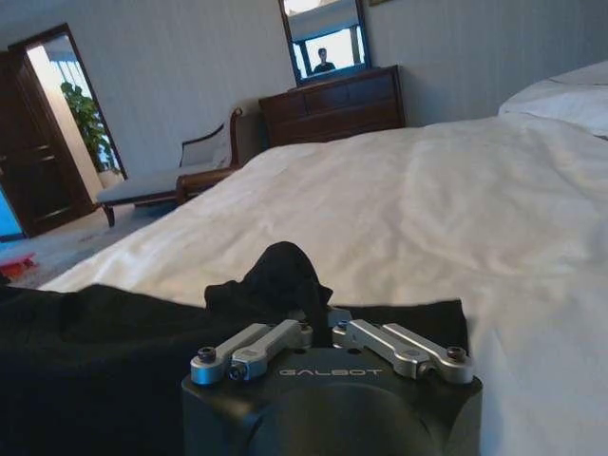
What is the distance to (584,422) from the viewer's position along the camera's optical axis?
23.5cm

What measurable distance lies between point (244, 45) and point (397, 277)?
3.58m

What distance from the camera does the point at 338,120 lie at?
3027mm

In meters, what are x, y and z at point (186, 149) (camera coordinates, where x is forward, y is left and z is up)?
(3.994, 1.219, 0.876)

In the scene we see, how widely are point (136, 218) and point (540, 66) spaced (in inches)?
156.12

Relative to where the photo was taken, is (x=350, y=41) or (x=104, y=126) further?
(x=104, y=126)

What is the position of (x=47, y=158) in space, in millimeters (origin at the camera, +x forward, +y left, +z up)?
(4428, 3039, 877)

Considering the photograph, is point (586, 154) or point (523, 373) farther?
point (586, 154)

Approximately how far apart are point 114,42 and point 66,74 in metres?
1.28

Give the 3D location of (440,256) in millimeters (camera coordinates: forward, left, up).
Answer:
(484, -182, -34)

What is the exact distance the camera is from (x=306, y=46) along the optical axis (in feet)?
10.84

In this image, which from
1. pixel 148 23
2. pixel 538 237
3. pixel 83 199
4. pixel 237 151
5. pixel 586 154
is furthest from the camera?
pixel 83 199

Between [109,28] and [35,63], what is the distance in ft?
4.20

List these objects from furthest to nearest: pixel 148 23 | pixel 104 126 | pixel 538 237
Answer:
1. pixel 104 126
2. pixel 148 23
3. pixel 538 237

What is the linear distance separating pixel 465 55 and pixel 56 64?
4.68 m

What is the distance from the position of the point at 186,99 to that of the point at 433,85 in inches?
95.29

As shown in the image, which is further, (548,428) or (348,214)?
(348,214)

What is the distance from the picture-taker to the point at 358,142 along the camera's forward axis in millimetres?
1356

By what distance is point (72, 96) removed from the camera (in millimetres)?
4858

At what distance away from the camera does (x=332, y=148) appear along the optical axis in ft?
4.47

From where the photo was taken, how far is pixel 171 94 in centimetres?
387.9

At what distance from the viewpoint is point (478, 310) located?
1.125ft

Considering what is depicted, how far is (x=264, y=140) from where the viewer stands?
354.0cm
